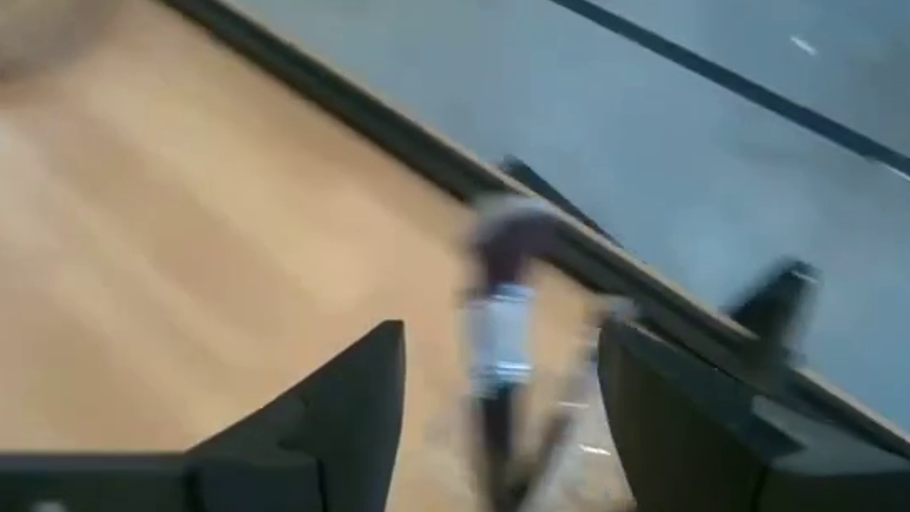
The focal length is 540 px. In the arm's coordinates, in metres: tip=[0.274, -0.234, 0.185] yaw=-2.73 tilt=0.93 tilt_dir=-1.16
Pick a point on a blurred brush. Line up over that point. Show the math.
Blurred brush: pixel (501, 325)
Going straight down, the gripper lands at: (464, 505)
Gap right in the picture ≈ 0.009 m
Gap up in the picture ≈ 0.044 m
Picture right, in the arm's axes = (cos(yaw), sin(yaw)) = (cos(-2.73), sin(-2.73)) = (-0.916, -0.400)
Picture up, in the arm's axes = (-sin(yaw), cos(yaw)) = (0.400, -0.916)
Move = gap right × picture right + gap up × picture up = 0.009 × (-0.916, -0.400) + 0.044 × (0.400, -0.916) = (0.009, -0.044) m
New position = tip + move = (0.274, -0.234) + (0.009, -0.044) = (0.283, -0.278) m
Distance to move = √(0.009² + (-0.044)²) = 0.045 m
Lined up already (within 0.02 m)? 0.045 ≥ 0.02, so no
